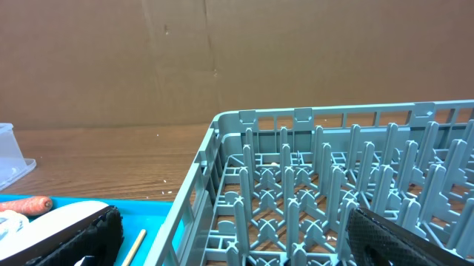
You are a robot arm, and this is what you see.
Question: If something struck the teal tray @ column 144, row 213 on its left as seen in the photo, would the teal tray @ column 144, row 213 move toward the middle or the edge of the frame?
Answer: The middle.

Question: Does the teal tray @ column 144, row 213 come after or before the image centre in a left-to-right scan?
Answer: Before.

